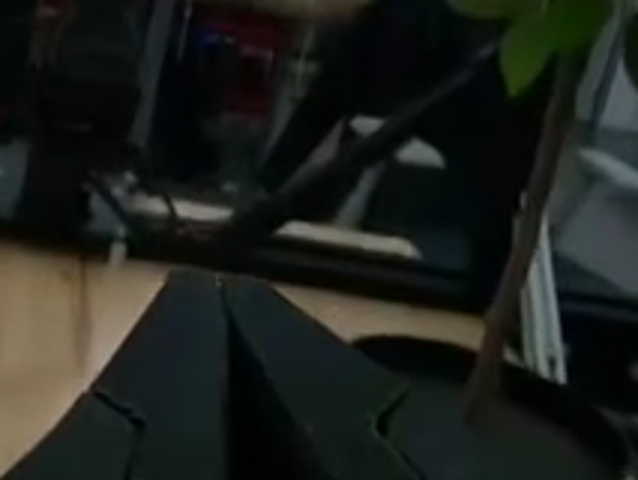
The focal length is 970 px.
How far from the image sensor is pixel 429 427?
0.073 meters

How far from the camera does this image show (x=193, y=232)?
0.791 m

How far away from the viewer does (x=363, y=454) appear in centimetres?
6.8

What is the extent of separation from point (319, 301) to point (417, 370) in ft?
1.052

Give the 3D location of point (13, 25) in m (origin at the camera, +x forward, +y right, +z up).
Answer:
(4.012, -1.325, 0.927)

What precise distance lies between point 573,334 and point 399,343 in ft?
1.362

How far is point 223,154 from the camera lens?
319.2 cm

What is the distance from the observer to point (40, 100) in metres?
0.735

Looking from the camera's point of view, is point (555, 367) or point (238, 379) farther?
point (555, 367)

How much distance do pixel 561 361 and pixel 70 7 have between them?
0.462 metres

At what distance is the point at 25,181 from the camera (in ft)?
2.456

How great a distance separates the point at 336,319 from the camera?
0.751 metres

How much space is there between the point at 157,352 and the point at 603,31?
0.285 meters

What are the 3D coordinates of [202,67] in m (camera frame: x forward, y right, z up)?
(3.367, -0.415, 0.603)

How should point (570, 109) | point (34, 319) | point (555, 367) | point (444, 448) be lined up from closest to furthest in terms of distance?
1. point (444, 448)
2. point (570, 109)
3. point (34, 319)
4. point (555, 367)

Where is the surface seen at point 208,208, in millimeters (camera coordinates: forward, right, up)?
(877, -102, 28)

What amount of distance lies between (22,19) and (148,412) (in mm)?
4261

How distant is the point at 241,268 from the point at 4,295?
0.707ft

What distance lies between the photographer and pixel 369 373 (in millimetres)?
83

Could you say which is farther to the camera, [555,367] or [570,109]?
[555,367]

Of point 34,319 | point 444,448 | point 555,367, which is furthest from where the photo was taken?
point 555,367

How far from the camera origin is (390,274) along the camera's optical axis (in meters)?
0.834
